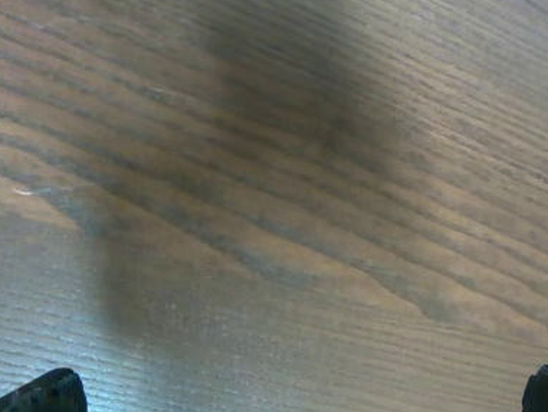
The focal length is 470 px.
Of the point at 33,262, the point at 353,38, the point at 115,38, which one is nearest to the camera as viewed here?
the point at 33,262

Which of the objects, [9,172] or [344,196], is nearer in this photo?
[9,172]

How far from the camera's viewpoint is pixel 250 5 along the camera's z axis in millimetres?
229

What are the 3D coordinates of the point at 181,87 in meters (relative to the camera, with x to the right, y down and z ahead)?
(-0.041, -0.053, 0.215)

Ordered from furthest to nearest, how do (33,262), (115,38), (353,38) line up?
(353,38) → (115,38) → (33,262)

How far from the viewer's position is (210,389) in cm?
19.6

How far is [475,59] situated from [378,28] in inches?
2.35

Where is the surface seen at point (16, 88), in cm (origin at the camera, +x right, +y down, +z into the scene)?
(-10.4, -4.7, 19.9)

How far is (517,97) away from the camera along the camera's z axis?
10.21 inches

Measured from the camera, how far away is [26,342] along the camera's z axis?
184 millimetres

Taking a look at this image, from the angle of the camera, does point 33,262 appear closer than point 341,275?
Yes

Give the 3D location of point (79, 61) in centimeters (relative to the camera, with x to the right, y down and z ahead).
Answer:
(-8.2, -6.1, 20.7)

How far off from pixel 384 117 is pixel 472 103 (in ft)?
0.182

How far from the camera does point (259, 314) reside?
0.206m

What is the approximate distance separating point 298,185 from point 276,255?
1.37 inches

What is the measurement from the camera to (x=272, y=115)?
0.731ft

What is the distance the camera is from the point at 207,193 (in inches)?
8.26

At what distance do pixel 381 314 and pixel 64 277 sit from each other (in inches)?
5.52

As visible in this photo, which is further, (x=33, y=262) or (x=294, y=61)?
(x=294, y=61)

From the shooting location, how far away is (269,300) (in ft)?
0.683

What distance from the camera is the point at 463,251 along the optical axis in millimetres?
235

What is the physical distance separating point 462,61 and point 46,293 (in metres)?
0.234

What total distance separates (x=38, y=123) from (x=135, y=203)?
0.050 metres
